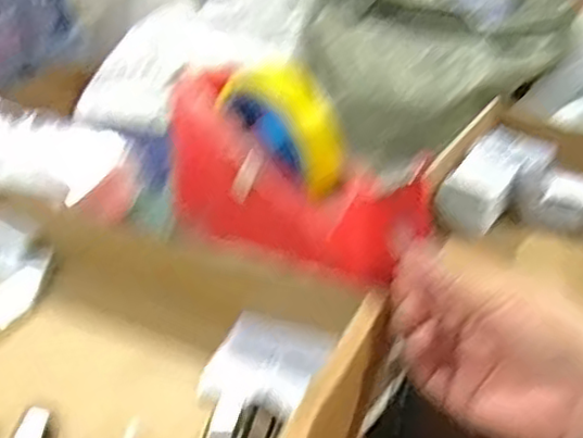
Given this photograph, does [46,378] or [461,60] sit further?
[461,60]

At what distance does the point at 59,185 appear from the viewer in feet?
1.601

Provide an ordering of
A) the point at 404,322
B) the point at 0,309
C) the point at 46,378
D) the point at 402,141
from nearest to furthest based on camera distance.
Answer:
the point at 404,322 < the point at 46,378 < the point at 0,309 < the point at 402,141

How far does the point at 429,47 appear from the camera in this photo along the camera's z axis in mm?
1302

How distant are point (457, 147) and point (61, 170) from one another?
1.542 ft

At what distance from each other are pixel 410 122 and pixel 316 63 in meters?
0.235

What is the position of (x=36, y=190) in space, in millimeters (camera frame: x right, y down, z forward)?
(-167, -18, 475)

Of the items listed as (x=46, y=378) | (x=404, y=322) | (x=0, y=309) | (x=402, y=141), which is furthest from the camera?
(x=402, y=141)

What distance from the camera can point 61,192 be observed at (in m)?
0.486

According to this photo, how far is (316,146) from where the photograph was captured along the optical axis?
0.414m

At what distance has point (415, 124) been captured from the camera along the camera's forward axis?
122.7 centimetres

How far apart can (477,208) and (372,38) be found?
2.131 ft

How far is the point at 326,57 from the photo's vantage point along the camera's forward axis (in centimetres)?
131.5

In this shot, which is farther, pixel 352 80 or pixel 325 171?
pixel 352 80

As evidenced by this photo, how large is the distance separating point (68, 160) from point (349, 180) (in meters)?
0.205

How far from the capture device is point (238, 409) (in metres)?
0.371

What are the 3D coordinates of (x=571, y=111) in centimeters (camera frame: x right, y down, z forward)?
(50.1, -19.2, 130.3)

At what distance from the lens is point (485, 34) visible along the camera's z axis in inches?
52.59

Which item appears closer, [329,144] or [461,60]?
[329,144]

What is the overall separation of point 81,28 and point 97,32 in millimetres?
39

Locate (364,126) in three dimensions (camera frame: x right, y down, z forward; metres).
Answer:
(0.129, -0.164, 1.296)

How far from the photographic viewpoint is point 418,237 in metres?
0.376

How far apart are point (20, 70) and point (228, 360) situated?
1.397 meters
